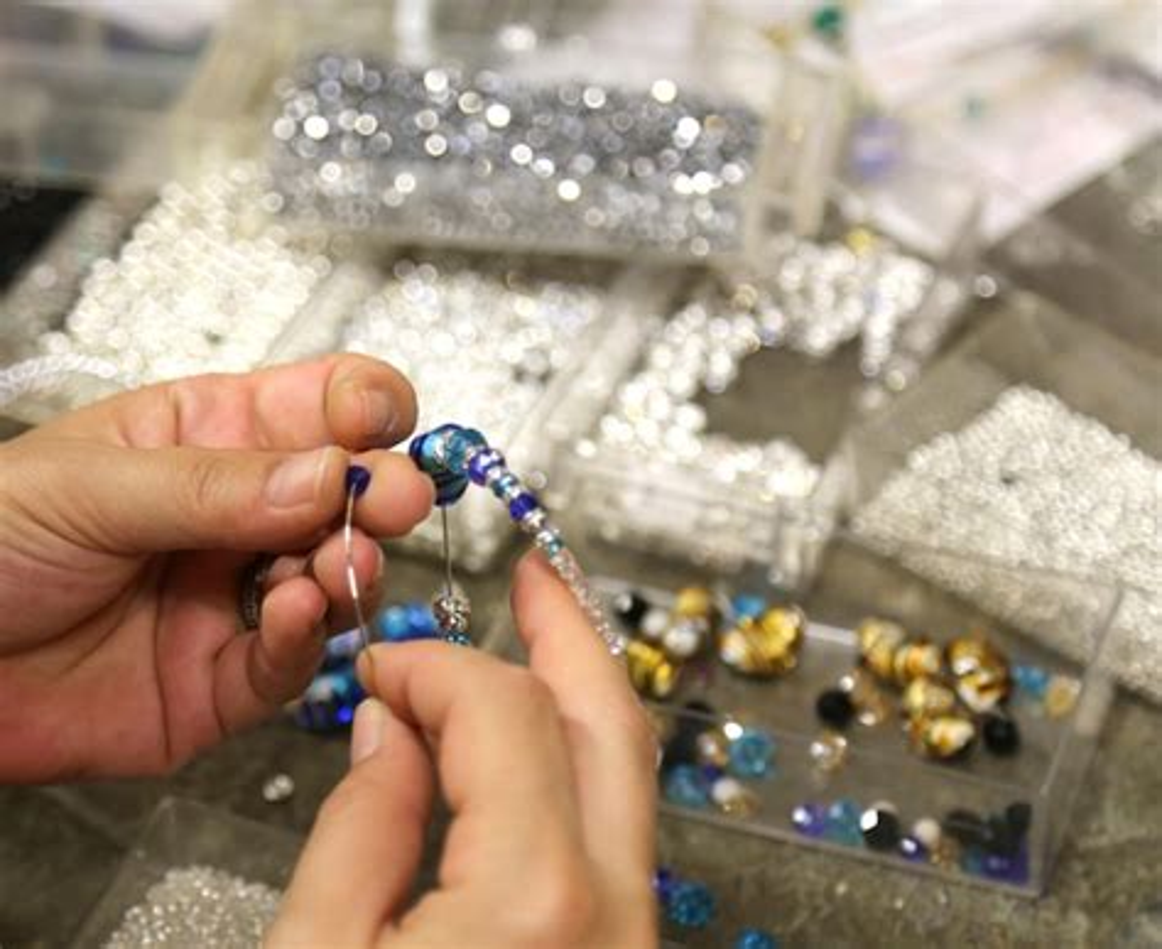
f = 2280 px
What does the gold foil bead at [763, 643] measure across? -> I'd put it at 0.5 in.
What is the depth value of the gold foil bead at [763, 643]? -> Estimated at 18.8 in.
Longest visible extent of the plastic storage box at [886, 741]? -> It measures roughly 4.8 in.
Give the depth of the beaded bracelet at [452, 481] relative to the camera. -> About 15.6 in from the camera.
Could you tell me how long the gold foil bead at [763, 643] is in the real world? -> 0.7 in, roughly.
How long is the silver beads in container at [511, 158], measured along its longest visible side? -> Somewhere around 4.7 in.
